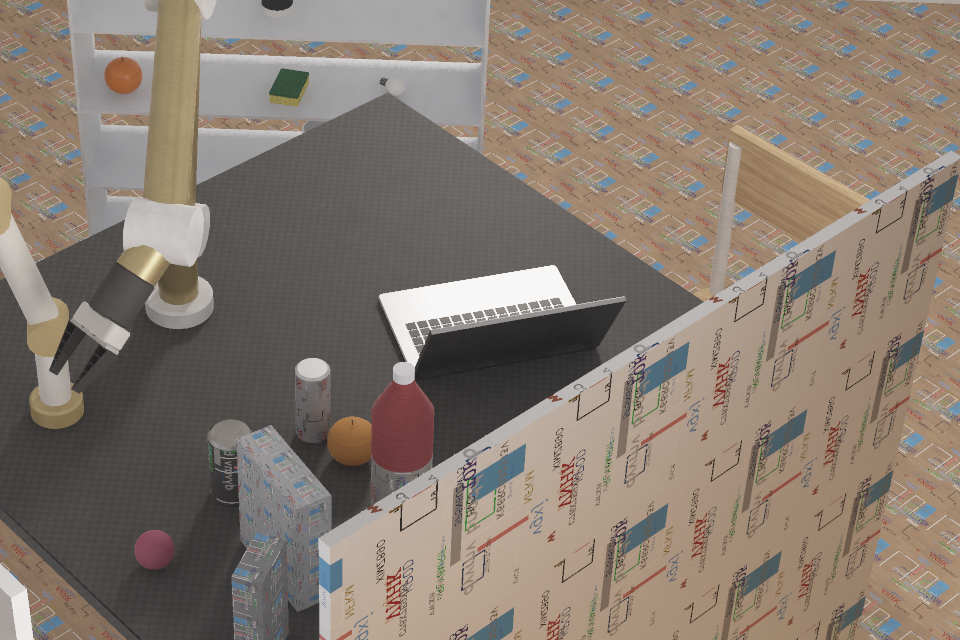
what depth is the bottle near 400,434 at
Measure in feet. Digits only.

10.2

what depth is the box near 261,591 at
Measure in feet. Digits only.

9.7

what depth is the can near 312,400 at
Measure in feet. Digits only.

11.0

what depth is the surface at 438,537 at
Measure in feet. Digits only.

8.9

what depth is the surface at 424,226 at
Measure in feet. Digits only.

12.6

what depth is the surface at 212,9 at
Measure in feet. Digits only.

11.1

Which of the surface at 149,167 and the surface at 322,597 is the camera farther from?

surface at 149,167

Report the depth value at the surface at 469,281. Measure in feet. Digits only.

12.2

